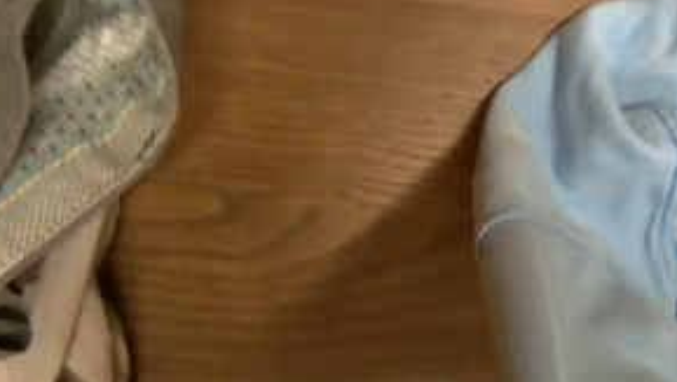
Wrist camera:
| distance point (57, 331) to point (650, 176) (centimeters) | 23.6 |
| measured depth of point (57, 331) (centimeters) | 28.8 |
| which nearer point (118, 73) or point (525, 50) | point (118, 73) |
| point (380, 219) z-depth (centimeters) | 32.1 |
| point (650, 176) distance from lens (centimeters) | 30.1 |
